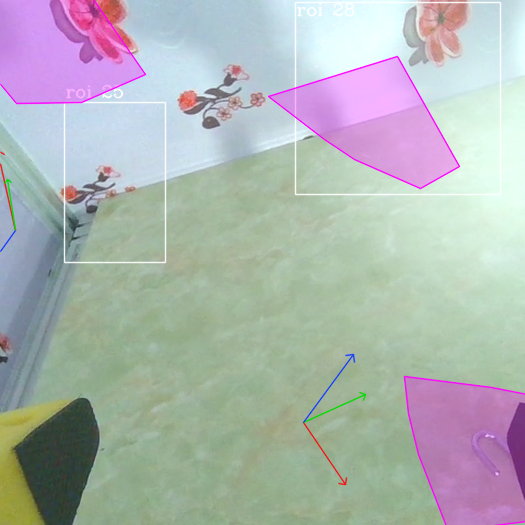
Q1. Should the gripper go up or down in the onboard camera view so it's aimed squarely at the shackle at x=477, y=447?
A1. down

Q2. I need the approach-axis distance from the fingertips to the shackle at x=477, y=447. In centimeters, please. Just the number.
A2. 13.0

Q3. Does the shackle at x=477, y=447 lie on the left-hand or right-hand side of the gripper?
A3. right

